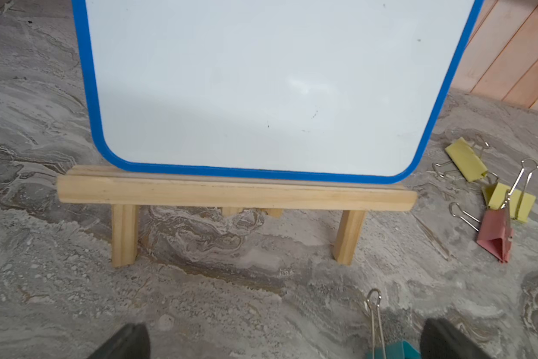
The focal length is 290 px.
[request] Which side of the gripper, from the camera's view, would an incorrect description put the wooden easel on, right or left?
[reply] Right
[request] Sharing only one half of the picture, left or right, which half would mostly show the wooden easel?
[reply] Left
